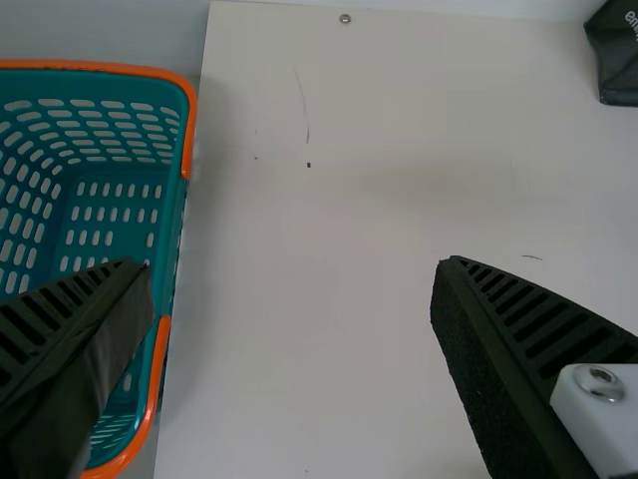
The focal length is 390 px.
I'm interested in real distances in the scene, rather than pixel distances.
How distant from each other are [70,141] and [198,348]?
33.6cm

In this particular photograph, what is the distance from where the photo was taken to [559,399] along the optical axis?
6.4 cm

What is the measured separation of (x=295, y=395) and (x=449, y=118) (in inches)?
13.67

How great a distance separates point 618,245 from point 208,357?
44.1cm

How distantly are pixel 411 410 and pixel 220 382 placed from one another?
17.7 centimetres

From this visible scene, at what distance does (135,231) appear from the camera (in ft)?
1.770

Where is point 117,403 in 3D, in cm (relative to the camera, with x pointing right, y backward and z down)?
(-24.7, -47.1, 20.8)

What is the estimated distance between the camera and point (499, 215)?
420mm

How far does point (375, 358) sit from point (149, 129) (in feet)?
1.243

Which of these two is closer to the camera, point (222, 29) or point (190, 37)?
point (222, 29)

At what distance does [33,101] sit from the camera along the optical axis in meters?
0.432

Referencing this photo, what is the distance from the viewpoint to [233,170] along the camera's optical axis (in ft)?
1.383

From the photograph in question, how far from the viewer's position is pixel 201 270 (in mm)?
387

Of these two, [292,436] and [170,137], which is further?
[170,137]

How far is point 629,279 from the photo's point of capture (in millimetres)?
404

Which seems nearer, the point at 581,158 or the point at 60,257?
the point at 581,158

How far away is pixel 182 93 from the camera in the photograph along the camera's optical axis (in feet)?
1.257

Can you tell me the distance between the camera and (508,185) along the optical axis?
432mm

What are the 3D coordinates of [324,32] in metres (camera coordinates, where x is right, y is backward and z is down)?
(0.007, -0.483, -0.251)

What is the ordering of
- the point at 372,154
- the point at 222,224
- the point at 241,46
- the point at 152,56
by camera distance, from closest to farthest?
the point at 222,224 → the point at 372,154 → the point at 241,46 → the point at 152,56

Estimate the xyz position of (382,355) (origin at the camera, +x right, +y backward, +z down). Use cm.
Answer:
(6.0, -37.0, 11.7)

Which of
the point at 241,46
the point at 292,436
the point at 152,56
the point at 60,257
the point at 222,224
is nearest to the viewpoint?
the point at 292,436

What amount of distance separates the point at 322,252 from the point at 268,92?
7.96 inches
